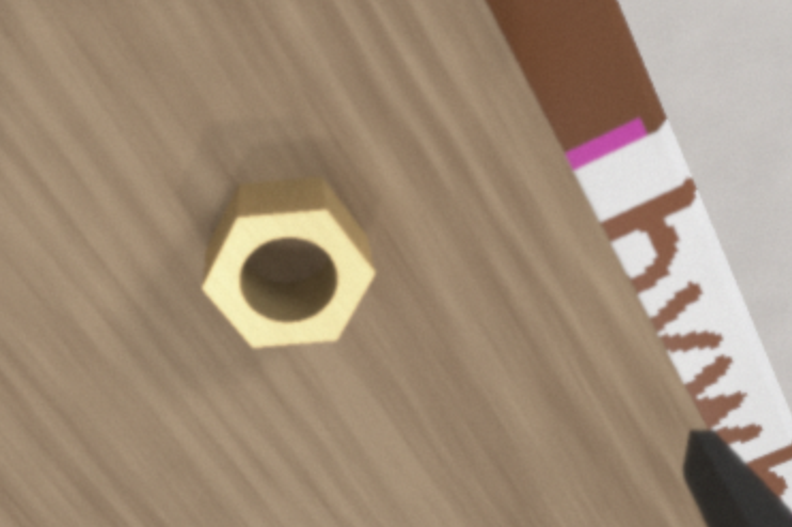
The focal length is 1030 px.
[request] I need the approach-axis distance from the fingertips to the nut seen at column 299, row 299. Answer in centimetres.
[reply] Approx. 3.2 centimetres
